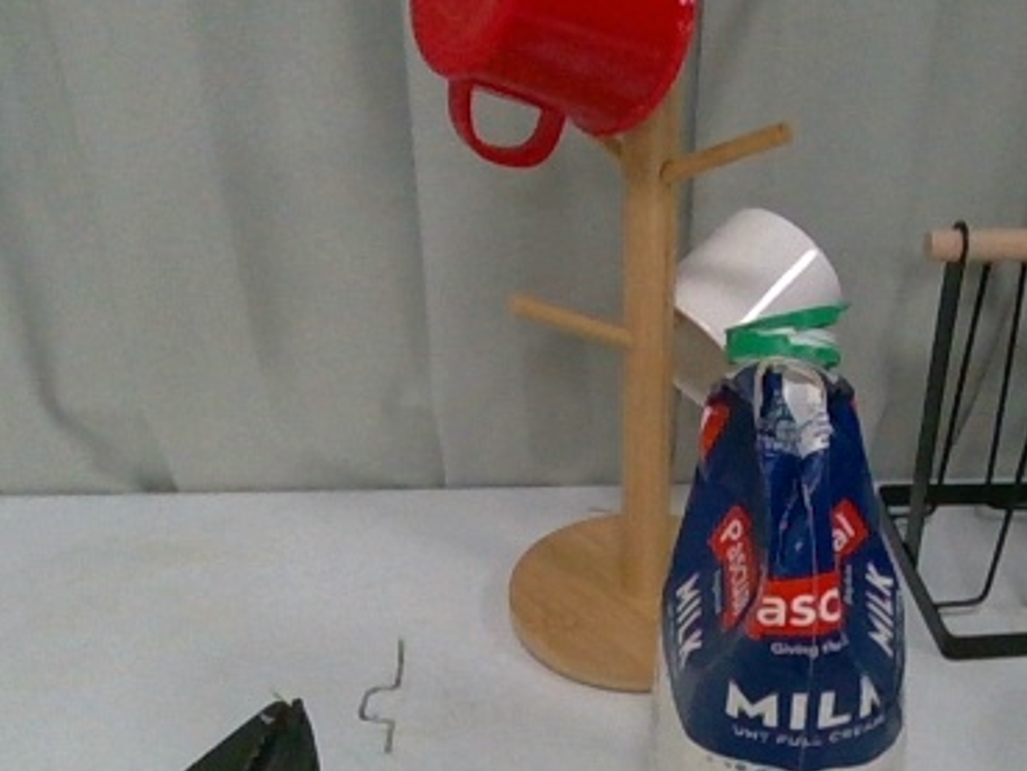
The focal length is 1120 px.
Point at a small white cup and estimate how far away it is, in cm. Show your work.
Location: (755, 268)
Edge pixels: (674, 339), (812, 240)
Span in pixels = √((812 − 674)² + (339 − 240)²) = 170 px
Physical span ≈ 7.4 cm
Distance from the camera = focal length × physical span / span in pixels = 1120 × 7.4 / 170 = 48.8 cm
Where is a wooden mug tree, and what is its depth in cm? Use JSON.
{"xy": [583, 594], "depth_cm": 51.7}
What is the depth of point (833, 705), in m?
0.277
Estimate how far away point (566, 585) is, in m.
0.521
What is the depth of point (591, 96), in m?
0.367
